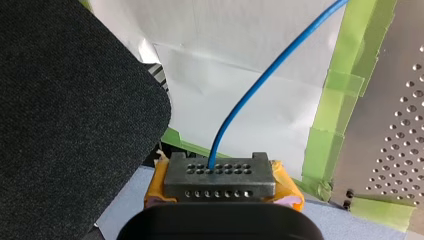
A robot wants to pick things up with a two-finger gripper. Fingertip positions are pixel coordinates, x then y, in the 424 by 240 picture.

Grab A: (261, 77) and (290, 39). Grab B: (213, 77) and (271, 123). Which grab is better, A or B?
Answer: B

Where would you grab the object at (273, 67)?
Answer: [[227, 114], [299, 41]]

